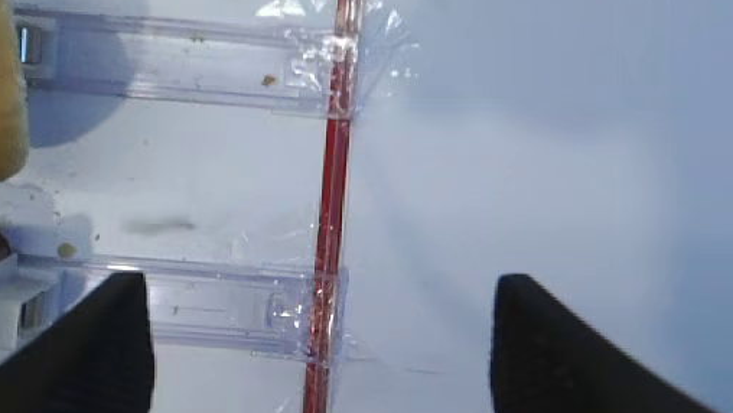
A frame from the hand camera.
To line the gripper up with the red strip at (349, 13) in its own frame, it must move 0.3 inches up.
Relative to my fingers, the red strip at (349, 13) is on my right.
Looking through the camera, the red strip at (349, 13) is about 12.3 inches away.
